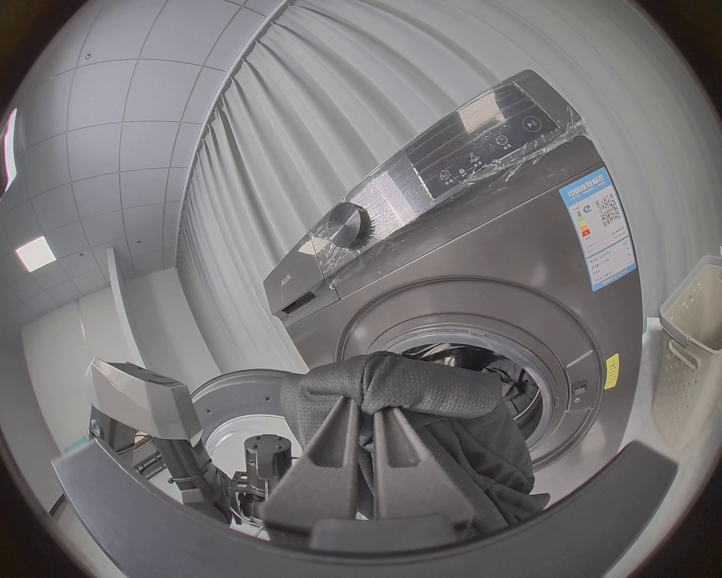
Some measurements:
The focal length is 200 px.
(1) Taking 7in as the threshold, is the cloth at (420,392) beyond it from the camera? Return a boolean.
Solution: false
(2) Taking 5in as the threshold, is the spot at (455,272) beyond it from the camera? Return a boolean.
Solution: true
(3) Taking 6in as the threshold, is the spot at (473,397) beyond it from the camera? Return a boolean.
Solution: false
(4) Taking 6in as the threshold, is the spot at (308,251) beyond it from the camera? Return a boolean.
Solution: true
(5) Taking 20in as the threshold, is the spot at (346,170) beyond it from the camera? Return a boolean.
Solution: true
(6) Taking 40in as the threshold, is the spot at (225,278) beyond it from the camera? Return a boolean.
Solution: true
